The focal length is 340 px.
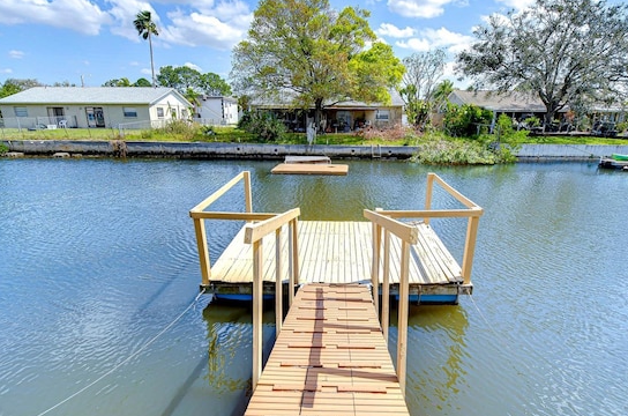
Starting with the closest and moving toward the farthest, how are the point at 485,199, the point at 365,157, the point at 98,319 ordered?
the point at 98,319, the point at 485,199, the point at 365,157

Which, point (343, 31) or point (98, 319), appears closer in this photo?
point (98, 319)

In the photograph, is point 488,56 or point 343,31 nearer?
point 343,31

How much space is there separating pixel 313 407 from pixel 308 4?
2743 centimetres

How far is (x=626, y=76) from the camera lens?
93.4 ft

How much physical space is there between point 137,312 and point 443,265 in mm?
5610

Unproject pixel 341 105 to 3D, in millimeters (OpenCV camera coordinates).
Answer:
(2588, -9538, 32034)

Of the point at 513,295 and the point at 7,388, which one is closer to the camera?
the point at 7,388

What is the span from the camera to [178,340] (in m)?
5.55

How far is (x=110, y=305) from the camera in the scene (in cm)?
656

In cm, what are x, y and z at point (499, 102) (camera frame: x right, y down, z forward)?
(1998, -1136, 3603)

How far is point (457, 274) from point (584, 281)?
3.55 meters

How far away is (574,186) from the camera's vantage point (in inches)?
669

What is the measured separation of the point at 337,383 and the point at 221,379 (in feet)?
6.51

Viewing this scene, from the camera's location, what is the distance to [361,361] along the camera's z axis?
3795 millimetres

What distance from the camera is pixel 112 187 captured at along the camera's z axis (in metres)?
16.1

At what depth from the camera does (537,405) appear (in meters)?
4.16

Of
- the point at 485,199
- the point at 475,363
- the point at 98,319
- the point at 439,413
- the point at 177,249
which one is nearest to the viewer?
the point at 439,413

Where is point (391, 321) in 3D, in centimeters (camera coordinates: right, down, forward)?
(133, 193, 578)

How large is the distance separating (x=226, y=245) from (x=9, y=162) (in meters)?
22.6

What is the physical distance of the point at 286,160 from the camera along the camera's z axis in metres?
20.2

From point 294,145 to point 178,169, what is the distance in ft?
27.5

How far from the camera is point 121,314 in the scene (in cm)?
625
